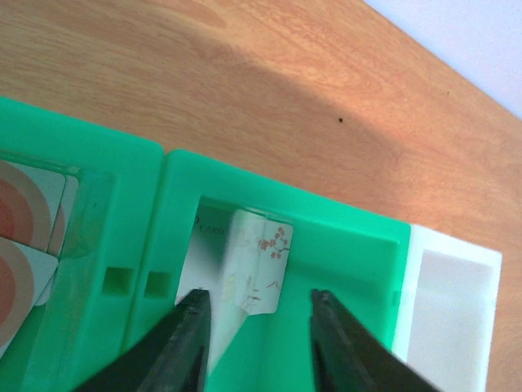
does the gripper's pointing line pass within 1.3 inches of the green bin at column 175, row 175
No
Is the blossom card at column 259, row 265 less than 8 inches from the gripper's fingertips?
Yes
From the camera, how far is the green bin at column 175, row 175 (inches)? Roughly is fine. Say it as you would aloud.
Three inches
